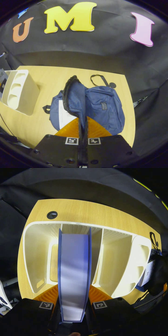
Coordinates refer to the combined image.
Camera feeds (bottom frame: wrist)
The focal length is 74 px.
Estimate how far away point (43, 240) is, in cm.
22.5
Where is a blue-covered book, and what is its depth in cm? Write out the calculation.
Position in the image: (74, 273)
Edge pixels: (57, 275), (90, 275)
Apparent size = 90 - 57 = 33 px
Real size ~ 4.5 cm
Depth = focal length * real size / apparent size = 74 * 4.5 / 33 = 10.1 cm
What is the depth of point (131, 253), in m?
0.131
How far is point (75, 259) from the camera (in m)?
0.099
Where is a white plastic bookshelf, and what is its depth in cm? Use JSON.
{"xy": [37, 256], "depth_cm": 19.8}
